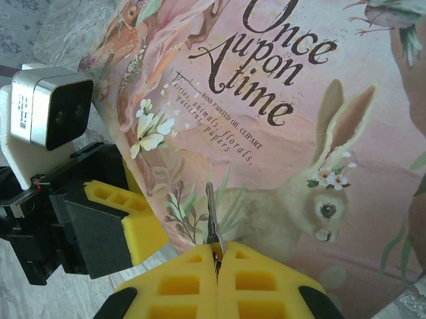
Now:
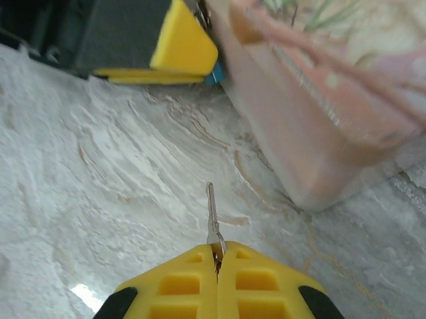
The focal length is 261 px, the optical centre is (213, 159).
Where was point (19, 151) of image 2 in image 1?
[73, 283]
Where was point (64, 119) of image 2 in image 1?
hidden
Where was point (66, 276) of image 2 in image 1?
out of view
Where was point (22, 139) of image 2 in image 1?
hidden
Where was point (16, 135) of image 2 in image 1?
hidden
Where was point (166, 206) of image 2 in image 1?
out of view
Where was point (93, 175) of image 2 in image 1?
hidden
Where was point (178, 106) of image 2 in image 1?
hidden
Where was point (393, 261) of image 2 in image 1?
out of view
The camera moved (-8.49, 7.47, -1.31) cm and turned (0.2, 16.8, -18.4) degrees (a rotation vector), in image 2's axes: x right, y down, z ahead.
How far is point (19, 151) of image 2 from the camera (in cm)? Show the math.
Same point in image 1: (73, 283)
Lens distortion: small
Without the rotation = (73, 283) rotated by (-0.2, -16.8, 18.4) degrees = (-94, 239)
Shift in x = -94 - 19 = -113 px
Pixels from centre = -94 - 213 = -307 px
Depth = (focal length · move right - pixels from centre · move ahead) / shift = (261 · (-8.49) - (-307) · (-1.31)) / (-113) = (-2215.89 - 402.17) / (-113) = -2618.06 / (-113) = 23.2 cm
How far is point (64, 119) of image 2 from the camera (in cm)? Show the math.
Same point in image 1: hidden, so can't triangulate
Estimated depth ≈ 23.5 cm
